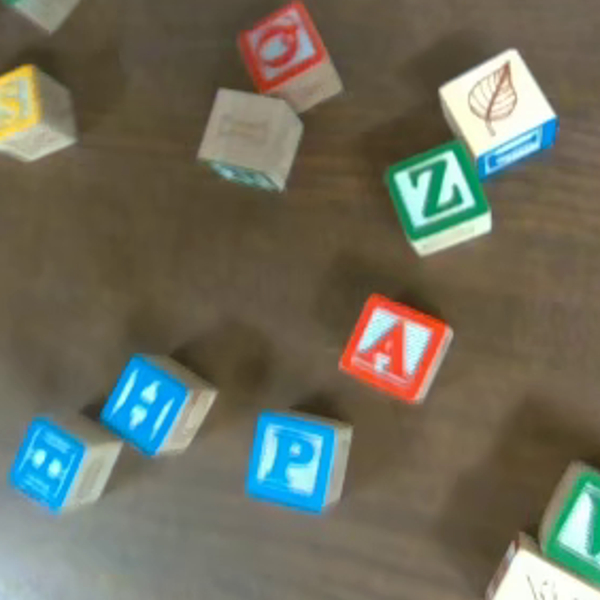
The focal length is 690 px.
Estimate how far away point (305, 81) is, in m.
0.285
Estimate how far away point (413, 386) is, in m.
0.243
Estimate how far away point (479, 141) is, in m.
0.248
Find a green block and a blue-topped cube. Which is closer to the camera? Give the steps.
Green block: at (590, 520), depth ≈ 21.8 cm
Blue-topped cube: at (298, 458), depth ≈ 25.3 cm
Depths: 21.8 < 25.3
Closer: green block
